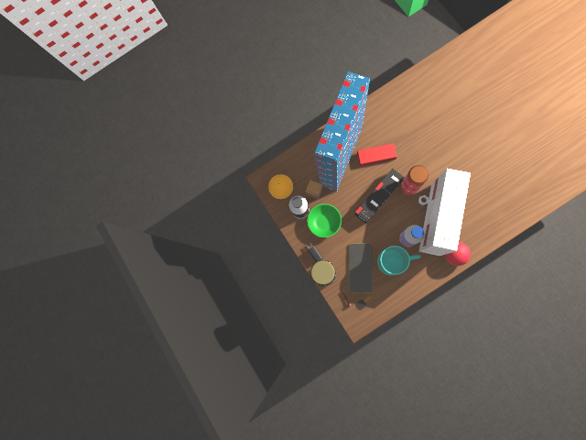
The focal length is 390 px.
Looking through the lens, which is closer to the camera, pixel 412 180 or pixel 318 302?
pixel 412 180

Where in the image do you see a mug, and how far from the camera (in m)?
[395, 260], 1.133 m

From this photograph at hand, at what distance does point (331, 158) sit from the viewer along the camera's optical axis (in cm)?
89.8

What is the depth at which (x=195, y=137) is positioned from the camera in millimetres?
2052

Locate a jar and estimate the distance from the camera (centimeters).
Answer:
(323, 272), 100.3 centimeters

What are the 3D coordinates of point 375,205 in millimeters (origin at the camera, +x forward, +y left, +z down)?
(1127, -239, -41)

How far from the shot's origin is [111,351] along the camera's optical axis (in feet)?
6.28

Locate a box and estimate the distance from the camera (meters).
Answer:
[445,213], 0.980 meters

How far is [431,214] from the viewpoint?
1.06m

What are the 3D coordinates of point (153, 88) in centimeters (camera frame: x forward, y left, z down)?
(212.7, 76.2, -71.7)

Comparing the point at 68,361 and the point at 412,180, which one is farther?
the point at 68,361

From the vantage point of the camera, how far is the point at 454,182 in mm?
989

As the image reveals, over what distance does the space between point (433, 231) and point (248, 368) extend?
756mm

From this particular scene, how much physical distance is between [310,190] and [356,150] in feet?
0.64

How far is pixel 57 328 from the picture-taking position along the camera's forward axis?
6.445 feet

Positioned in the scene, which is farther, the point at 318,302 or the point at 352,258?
the point at 318,302

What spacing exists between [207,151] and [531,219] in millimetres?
1496

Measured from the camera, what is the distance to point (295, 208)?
3.571 feet

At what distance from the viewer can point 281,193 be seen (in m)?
1.15

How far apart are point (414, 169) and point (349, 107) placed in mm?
262

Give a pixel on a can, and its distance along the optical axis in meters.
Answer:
(414, 180), 1.035 meters
